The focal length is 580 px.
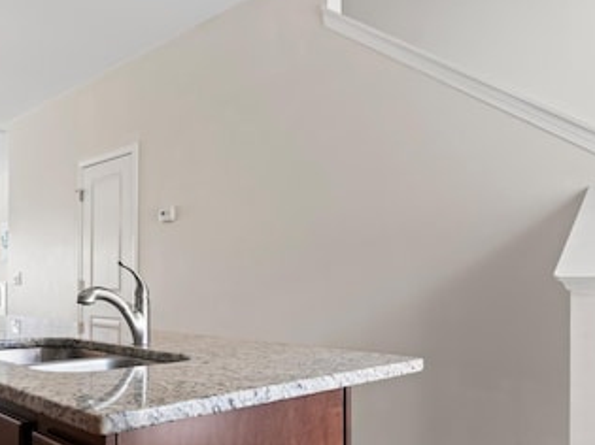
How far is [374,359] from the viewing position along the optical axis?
1388 mm

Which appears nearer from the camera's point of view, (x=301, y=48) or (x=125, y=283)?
(x=301, y=48)

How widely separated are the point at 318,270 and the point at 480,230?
2.65 feet

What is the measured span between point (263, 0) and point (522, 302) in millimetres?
2125

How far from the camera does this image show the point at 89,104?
15.0ft

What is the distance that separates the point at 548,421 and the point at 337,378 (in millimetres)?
1563

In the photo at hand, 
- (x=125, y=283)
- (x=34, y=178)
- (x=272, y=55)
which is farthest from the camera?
(x=34, y=178)

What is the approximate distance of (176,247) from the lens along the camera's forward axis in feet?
12.3

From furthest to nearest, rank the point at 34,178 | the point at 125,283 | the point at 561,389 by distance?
the point at 34,178 → the point at 125,283 → the point at 561,389

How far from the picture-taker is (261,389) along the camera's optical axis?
3.19 feet

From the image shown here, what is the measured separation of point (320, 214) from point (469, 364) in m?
1.02

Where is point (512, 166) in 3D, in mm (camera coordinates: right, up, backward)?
(836, 207, -2566)

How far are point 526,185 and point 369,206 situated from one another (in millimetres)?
680

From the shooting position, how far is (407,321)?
2.76 m

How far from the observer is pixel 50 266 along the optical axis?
489cm

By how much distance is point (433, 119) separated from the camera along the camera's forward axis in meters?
2.77

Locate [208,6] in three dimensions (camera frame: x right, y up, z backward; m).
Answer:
(-0.54, 1.26, -3.58)

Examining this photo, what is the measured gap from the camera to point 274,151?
10.8ft

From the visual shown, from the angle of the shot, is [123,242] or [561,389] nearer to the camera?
[561,389]

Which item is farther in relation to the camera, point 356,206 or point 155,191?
point 155,191

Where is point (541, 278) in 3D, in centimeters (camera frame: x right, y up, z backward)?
(93, -23, -246)

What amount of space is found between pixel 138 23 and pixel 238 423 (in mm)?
3264

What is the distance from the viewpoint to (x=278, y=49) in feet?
11.0
